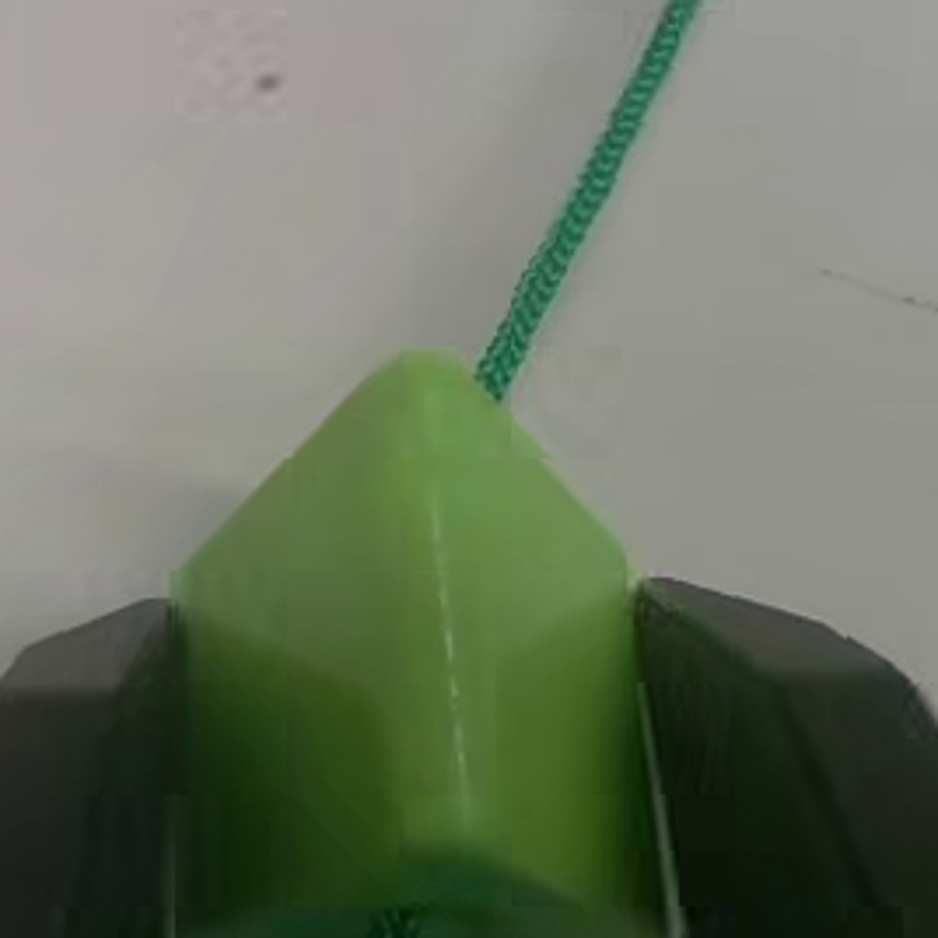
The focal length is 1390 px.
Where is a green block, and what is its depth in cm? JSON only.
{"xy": [414, 733], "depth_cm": 7.6}
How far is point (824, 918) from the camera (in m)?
0.066
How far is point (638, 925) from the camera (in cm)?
8.7
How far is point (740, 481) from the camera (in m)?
0.109
